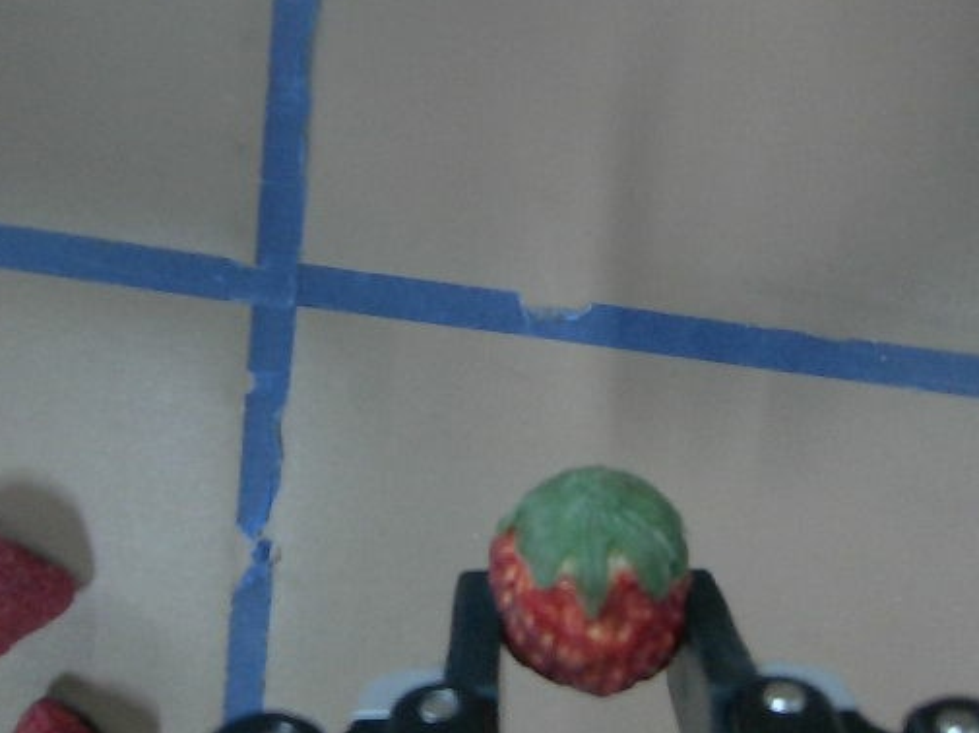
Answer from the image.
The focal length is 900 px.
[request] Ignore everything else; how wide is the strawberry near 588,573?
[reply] 3.2 centimeters
